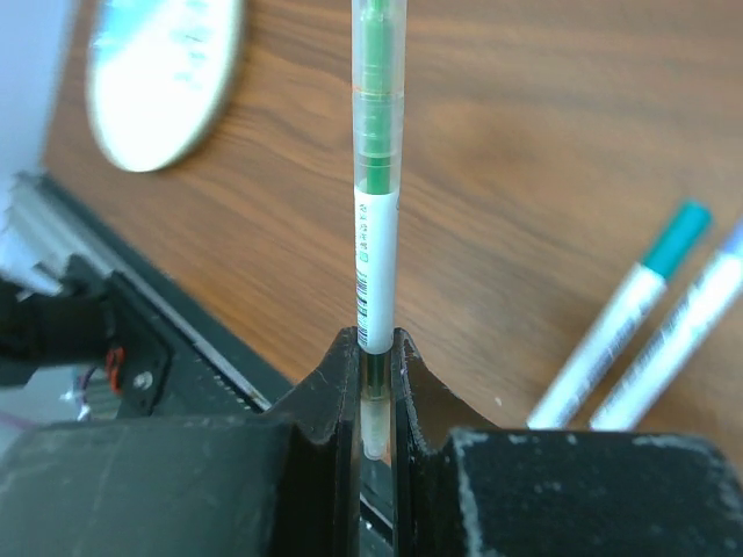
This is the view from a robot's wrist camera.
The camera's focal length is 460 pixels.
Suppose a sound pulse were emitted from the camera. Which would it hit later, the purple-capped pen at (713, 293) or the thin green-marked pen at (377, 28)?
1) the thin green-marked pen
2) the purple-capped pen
2)
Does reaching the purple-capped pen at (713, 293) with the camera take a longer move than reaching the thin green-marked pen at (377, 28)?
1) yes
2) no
1)
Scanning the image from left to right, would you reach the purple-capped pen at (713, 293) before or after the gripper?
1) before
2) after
2)
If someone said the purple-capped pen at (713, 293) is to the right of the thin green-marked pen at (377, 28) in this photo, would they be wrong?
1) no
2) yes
1)
